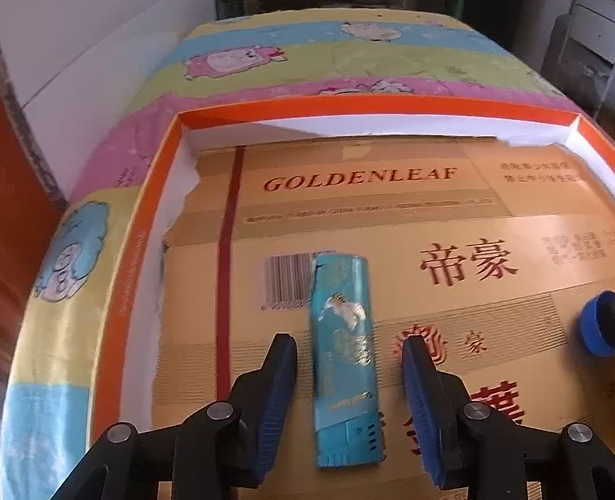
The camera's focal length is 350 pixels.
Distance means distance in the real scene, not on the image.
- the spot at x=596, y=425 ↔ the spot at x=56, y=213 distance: 13.2 inches
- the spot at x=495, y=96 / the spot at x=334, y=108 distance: 7.5 inches
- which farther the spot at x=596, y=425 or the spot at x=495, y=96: the spot at x=495, y=96
